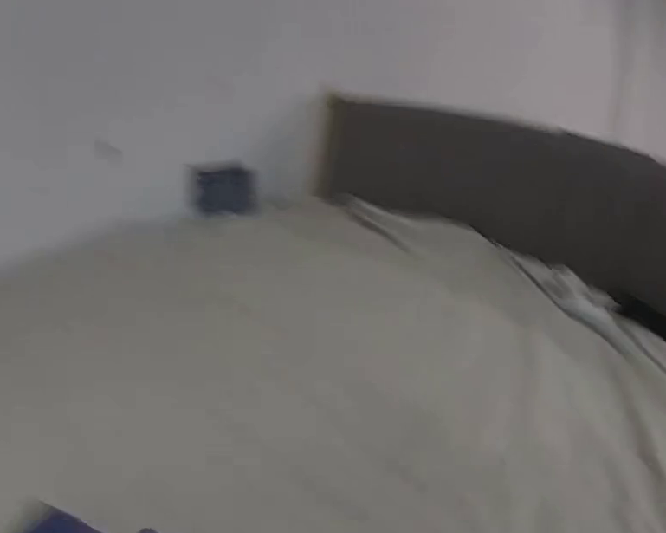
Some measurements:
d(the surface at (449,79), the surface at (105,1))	1.330m.
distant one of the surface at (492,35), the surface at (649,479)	The surface at (492,35).
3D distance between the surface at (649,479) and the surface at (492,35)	2.045m.
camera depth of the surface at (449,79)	1.850m.
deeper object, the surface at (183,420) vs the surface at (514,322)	The surface at (514,322).
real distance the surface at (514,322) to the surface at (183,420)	0.525m.
